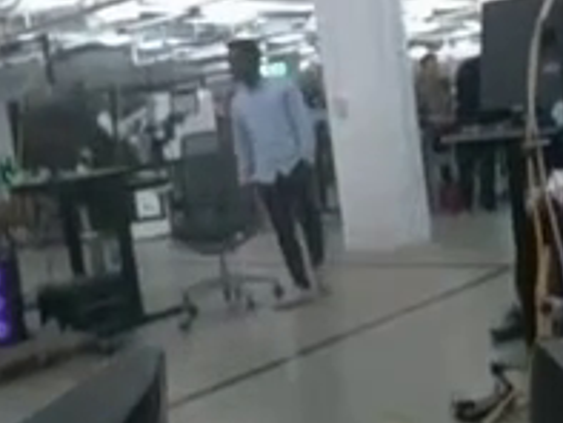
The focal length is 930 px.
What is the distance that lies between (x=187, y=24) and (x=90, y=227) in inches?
64.55

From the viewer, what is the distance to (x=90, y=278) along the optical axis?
16.328ft

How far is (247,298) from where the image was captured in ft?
18.277

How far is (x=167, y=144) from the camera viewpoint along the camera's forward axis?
5574mm

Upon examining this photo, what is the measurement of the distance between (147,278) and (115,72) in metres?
1.328

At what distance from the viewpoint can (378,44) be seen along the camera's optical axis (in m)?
5.529

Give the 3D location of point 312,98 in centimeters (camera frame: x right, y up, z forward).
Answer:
(19.1, 70.3, 580.6)

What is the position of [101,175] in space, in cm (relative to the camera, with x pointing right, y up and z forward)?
(-97.3, 19.2, 498.7)

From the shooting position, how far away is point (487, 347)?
13.195ft

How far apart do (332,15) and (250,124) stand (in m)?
0.831

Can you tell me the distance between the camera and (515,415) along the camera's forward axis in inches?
127.41

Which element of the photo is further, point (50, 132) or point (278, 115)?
point (278, 115)

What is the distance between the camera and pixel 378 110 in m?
5.589

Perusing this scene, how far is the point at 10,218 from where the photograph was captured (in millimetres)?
5015

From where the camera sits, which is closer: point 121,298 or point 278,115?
point 121,298

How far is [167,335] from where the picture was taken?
16.564ft

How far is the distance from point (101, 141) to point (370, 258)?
198.7cm

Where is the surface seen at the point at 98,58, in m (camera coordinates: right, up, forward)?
(-1.162, 0.968, 5.865)

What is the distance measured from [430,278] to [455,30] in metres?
1.528

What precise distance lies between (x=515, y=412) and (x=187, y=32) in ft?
11.743
